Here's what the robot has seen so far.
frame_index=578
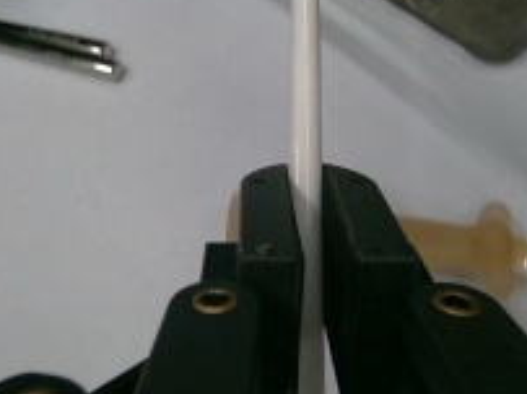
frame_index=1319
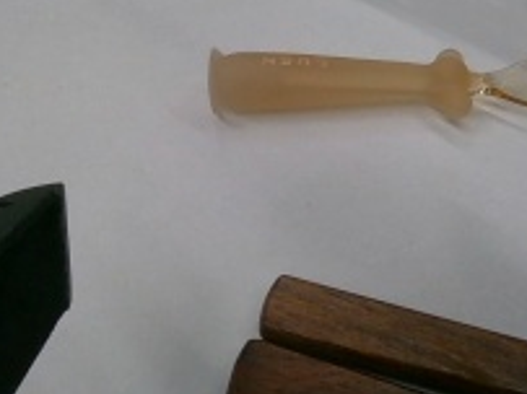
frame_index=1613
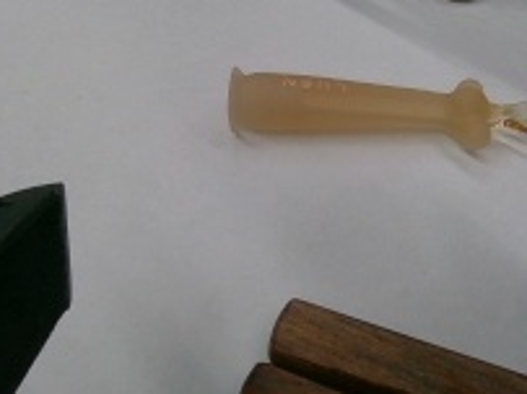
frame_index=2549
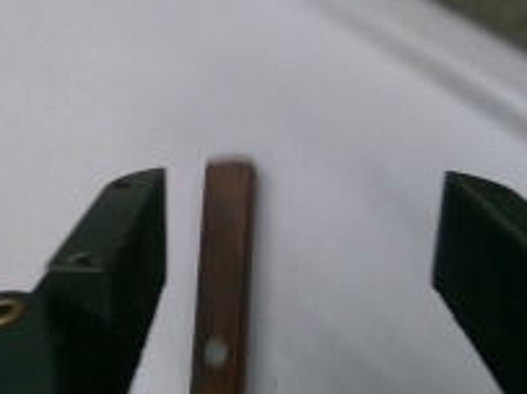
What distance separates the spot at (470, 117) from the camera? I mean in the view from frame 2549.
Around 0.190 m
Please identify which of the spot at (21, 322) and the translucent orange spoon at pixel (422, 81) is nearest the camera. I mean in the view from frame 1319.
The spot at (21, 322)
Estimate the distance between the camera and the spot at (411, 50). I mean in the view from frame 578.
Around 0.199 m
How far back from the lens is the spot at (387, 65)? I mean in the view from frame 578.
Around 0.198 m
